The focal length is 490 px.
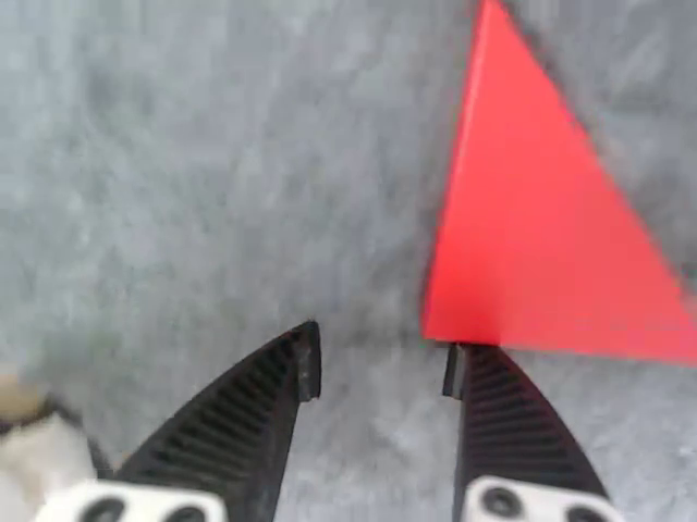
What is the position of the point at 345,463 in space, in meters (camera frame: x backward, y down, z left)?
(-0.143, 0.059, 0.004)

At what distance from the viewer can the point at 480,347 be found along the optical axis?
12.0 cm

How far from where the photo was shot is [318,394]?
120 mm

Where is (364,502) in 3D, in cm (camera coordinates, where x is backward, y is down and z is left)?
(-15.0, 7.3, -0.1)

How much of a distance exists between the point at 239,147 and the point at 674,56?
89mm

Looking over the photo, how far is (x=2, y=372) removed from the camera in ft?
0.440

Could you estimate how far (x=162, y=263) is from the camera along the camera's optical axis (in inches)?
4.63

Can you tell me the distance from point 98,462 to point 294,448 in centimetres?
5.9

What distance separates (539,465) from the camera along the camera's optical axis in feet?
0.271

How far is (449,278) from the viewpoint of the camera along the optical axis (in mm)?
116

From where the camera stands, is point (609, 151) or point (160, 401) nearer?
point (609, 151)

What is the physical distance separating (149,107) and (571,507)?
0.106 m

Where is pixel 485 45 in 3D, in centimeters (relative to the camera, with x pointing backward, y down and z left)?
(-9.4, -4.2, -2.4)

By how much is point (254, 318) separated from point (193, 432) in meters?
0.039

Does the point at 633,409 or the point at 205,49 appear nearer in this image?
the point at 205,49

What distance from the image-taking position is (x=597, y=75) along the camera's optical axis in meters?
0.097

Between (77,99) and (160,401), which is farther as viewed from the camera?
(160,401)

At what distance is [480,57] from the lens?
0.095 metres

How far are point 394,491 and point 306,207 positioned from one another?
0.091 metres

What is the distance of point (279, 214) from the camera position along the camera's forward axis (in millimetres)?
111

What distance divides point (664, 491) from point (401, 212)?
0.118m
